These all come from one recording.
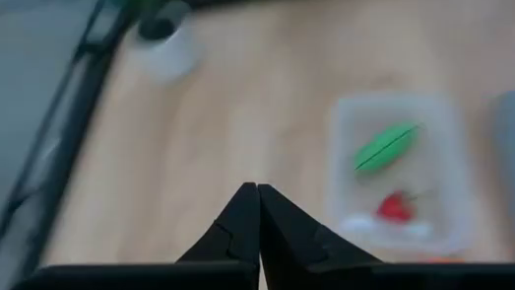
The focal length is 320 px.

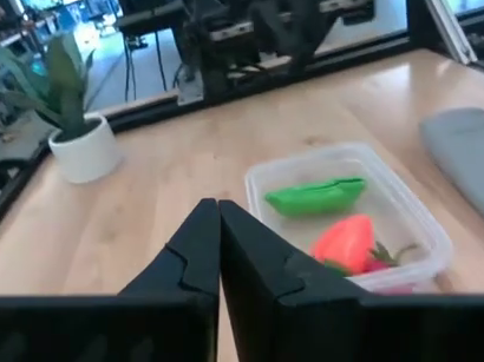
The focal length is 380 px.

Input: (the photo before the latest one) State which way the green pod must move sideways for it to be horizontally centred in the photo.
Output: left
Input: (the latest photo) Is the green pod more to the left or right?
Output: right
